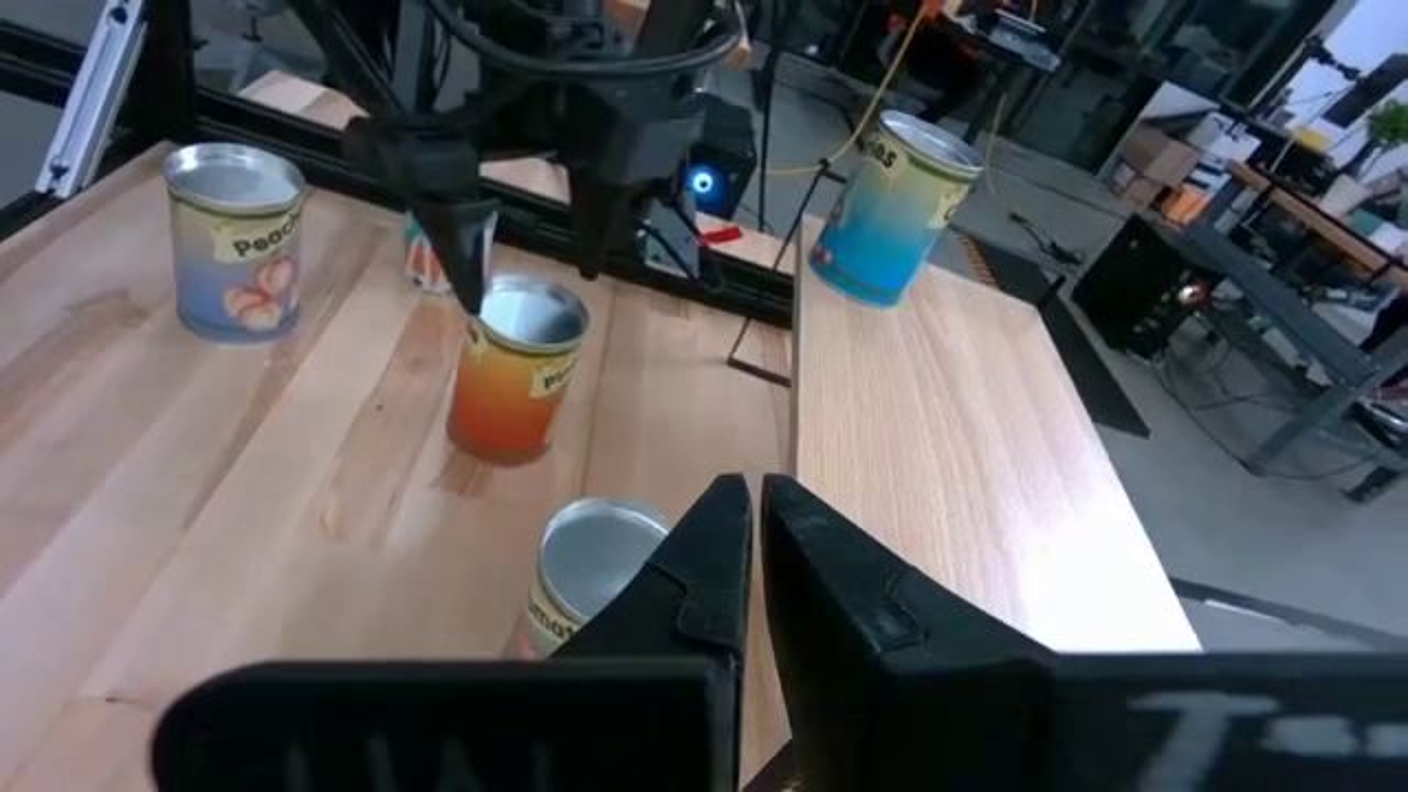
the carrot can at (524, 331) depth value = 0.39m
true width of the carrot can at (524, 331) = 0.06m
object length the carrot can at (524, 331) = 0.11m
